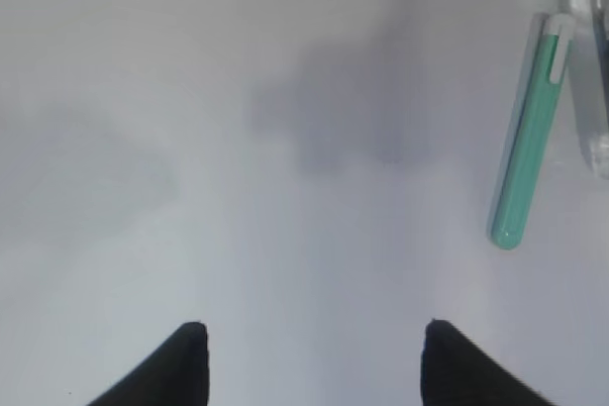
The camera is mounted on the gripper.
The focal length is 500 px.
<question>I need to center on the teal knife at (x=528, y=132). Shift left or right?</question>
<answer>Right, I think.</answer>
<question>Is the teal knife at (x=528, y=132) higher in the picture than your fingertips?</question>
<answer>Yes.</answer>
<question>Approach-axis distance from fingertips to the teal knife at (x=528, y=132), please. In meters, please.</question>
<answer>0.170 m ahead.</answer>
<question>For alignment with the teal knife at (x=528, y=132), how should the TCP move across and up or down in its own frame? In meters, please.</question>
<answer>The gripper should go 0.116 m to the right and 0.026 m up.</answer>
